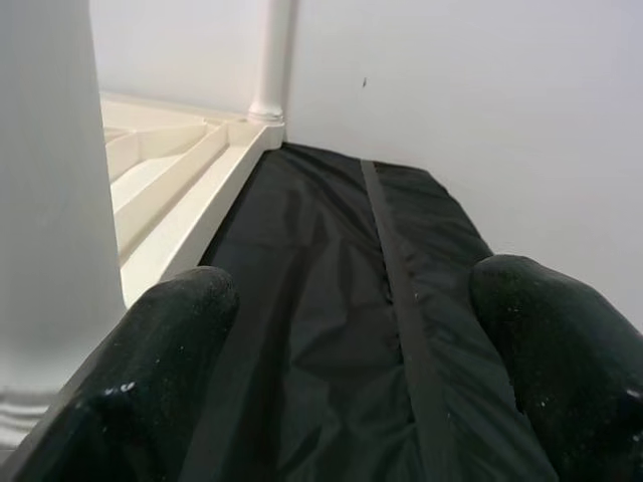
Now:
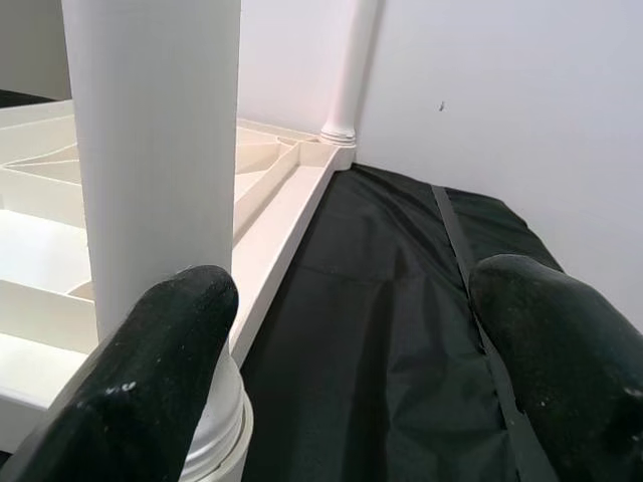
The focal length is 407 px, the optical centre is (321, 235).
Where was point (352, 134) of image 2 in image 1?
[279, 112]
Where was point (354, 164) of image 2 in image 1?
[284, 142]
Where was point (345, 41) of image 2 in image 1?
[263, 20]
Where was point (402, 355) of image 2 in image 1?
[311, 309]
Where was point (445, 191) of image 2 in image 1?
[373, 164]
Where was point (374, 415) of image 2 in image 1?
[278, 360]
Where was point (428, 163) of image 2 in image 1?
[354, 138]
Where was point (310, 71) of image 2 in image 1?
[232, 51]
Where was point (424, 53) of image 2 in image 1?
[342, 31]
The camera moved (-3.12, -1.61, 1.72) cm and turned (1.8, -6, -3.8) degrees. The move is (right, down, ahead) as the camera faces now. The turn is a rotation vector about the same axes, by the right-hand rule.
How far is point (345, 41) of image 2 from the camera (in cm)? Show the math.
Same point in image 1: (263, 20)
Lens distortion: small
With the camera's turn undone = (263, 20) rotated by (-1.8, 6, 3.8) degrees = (320, 36)
Shift in x = 320 − 345 = -25 px
Pixels from centre = 320 − 321 = -1 px
Depth = (focal length × move right − pixels from centre × move ahead) / shift = (407 × (-3.12) − (-1) × 1.72) / (-25) = (-1269.84 − (-1.72)) / (-25) = -1268.12 / (-25) = 50.7 cm
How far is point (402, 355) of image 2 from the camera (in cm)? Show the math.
Same point in image 1: (311, 309)
Lens distortion: small
With the camera's turn undone = (311, 309) rotated by (-1.8, 6, 3.8) degrees = (348, 323)
Shift in x = 348 − 402 = -54 px
Pixels from centre = 348 − 321 = 27 px
Depth = (focal length × move right − pixels from centre × move ahead) / shift = (407 × (-3.12) − 27 × 1.72) / (-54) = (-1269.84 − 46.44) / (-54) = -1316.28 / (-54) = 24.4 cm
